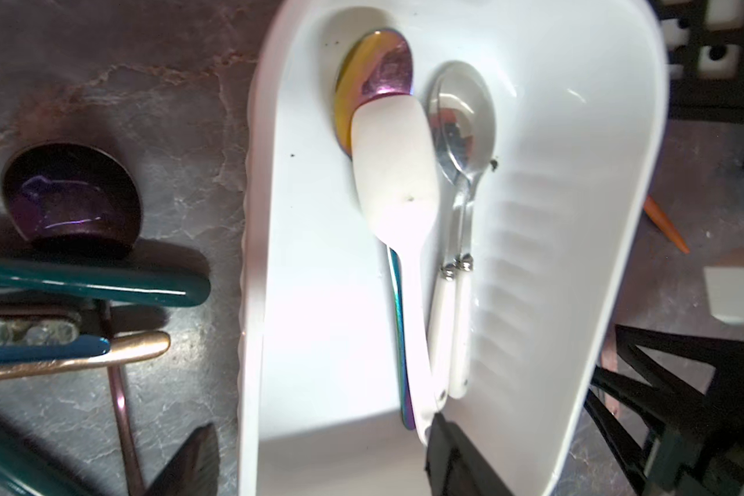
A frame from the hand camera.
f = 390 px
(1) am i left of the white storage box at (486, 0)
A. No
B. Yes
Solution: B
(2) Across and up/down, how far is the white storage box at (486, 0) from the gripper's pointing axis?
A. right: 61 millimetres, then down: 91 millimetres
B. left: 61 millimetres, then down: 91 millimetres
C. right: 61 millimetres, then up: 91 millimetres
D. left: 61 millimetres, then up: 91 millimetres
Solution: C
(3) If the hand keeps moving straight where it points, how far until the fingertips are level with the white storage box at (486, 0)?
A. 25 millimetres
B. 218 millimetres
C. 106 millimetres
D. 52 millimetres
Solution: C
